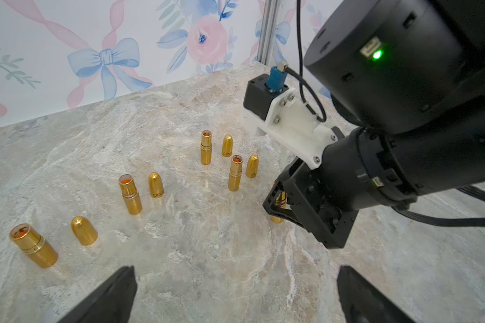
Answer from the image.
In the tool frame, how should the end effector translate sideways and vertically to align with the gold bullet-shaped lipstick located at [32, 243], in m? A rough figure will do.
Left: 0.21 m, down: 0.08 m.
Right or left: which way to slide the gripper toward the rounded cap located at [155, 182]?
Left.
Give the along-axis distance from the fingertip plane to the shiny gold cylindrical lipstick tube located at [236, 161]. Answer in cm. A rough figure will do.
22 cm.
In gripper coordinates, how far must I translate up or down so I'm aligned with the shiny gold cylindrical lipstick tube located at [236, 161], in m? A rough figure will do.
Down: 0.07 m.
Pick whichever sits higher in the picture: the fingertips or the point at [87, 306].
The fingertips.
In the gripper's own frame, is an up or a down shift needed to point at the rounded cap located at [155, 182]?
Down.
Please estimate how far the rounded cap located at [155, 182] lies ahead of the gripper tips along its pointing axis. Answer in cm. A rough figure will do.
19 cm.
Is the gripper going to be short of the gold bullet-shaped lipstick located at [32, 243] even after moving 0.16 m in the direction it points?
No.
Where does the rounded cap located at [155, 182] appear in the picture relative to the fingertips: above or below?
Above.
